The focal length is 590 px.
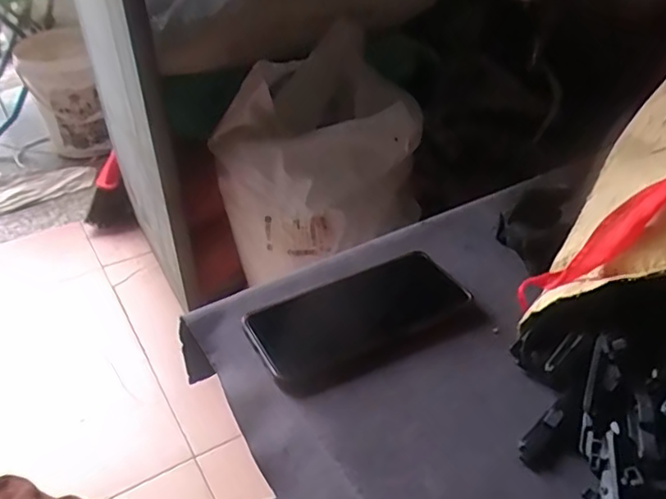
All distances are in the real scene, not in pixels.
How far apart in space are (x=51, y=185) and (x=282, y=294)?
1.196 m

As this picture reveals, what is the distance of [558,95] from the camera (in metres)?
1.333

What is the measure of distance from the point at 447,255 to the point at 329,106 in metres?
0.647

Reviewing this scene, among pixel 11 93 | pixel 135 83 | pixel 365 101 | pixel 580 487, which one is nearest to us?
pixel 580 487

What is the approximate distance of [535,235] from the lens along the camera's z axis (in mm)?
482

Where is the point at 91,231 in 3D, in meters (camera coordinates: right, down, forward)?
(-0.559, -0.041, 1.372)

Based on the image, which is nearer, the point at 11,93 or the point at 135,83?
the point at 135,83

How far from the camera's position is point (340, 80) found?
108.5cm

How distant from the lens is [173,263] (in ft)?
3.674

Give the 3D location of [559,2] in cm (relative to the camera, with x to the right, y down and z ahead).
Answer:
(44.9, -49.0, 117.5)

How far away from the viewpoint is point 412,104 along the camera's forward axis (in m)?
1.015

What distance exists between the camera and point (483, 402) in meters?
0.390

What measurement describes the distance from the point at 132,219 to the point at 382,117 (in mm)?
719

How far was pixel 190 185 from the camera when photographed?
1093 millimetres

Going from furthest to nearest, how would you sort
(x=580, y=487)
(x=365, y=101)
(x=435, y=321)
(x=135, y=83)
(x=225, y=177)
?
(x=365, y=101), (x=225, y=177), (x=135, y=83), (x=435, y=321), (x=580, y=487)

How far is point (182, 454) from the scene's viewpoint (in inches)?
38.30

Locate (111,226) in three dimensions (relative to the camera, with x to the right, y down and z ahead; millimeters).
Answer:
(-518, -53, 1389)

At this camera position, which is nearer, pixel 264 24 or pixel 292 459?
pixel 292 459

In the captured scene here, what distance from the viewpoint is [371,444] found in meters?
0.368

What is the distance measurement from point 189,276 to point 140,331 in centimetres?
20.9

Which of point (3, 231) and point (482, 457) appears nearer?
point (482, 457)

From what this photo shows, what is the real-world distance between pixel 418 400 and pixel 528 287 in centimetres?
12.7

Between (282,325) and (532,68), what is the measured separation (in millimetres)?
1169
